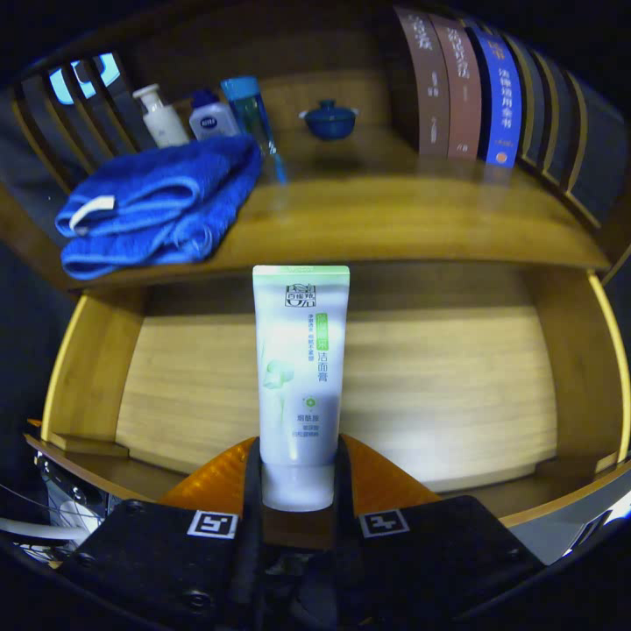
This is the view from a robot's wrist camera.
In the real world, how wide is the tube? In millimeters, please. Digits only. 34
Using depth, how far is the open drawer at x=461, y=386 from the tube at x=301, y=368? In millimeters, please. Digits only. 193
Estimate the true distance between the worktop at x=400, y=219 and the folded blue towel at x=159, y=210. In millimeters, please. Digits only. 182
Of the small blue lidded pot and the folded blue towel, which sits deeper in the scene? small blue lidded pot
